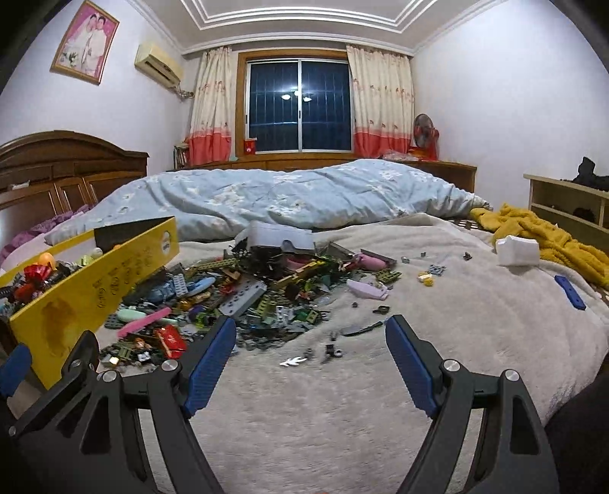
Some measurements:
| point <340, 137> distance to camera | 2.7 metres |
| camera range to point <333, 108> | 2.6 metres |
| point <230, 342> depth from viewpoint | 0.1 metres |
| more remote of point <354, 292> and point <346, 114> | point <346, 114> |
| point <338, 87> z distance from camera | 2.5 metres |
| sensor-to-point <244, 250> distance | 0.3 metres |
